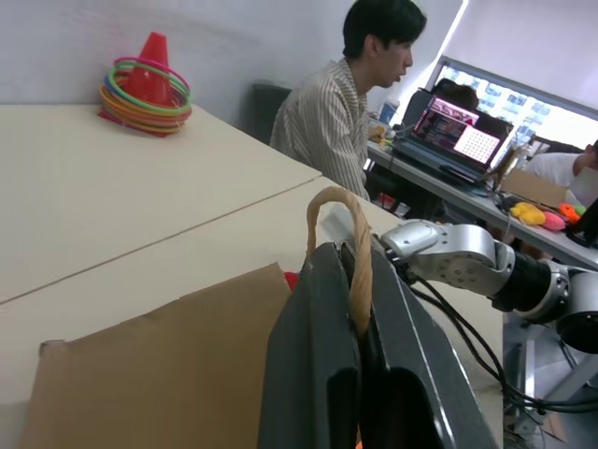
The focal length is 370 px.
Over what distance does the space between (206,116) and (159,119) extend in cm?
22.3

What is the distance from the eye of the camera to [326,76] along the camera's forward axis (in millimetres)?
1072

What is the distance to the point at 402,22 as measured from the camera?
94.7cm

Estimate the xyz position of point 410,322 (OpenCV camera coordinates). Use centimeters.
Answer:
(2.0, 1.7, 6.3)

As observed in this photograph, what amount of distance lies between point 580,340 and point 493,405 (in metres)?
0.111

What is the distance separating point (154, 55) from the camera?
0.702m

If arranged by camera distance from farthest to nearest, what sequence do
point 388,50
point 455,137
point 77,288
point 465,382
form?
point 455,137 → point 388,50 → point 77,288 → point 465,382

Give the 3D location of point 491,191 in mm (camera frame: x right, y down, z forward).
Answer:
(691, -126, 1296)

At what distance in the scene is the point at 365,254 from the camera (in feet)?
0.237

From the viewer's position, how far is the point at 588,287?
0.357 m

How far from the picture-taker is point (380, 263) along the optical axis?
0.255ft

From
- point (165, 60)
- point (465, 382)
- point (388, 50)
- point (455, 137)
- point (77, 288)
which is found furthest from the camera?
point (455, 137)

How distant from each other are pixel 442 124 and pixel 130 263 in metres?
1.318

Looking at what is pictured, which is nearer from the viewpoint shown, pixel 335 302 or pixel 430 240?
pixel 335 302

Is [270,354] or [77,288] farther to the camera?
[77,288]

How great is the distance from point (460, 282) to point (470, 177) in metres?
1.010

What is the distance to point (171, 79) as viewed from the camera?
734mm

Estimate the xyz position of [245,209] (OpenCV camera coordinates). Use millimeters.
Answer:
(-83, -28, 582)

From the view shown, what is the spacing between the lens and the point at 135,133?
681 mm

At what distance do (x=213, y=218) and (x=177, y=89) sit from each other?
1.196 feet

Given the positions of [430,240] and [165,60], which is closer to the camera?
[430,240]

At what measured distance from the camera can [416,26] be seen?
3.161 ft
